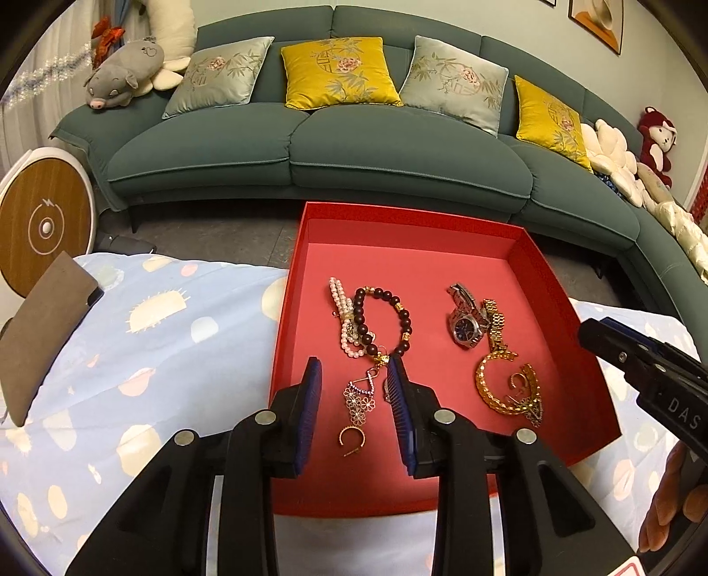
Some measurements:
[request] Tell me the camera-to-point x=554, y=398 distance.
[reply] 0.181 m
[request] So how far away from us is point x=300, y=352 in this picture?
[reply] 0.195 m
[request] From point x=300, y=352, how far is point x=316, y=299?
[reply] 0.052 m
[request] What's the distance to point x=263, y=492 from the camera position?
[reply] 0.050 m
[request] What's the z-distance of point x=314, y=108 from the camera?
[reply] 0.776 m
